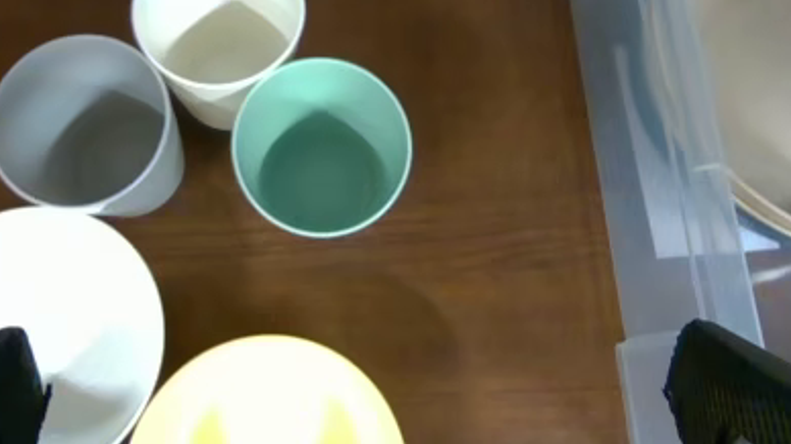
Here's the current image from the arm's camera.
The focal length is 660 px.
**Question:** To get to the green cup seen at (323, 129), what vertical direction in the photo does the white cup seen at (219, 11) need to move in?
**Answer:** Down.

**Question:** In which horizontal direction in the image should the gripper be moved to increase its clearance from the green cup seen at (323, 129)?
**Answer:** Right.

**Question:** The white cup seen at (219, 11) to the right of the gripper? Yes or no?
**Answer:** No.

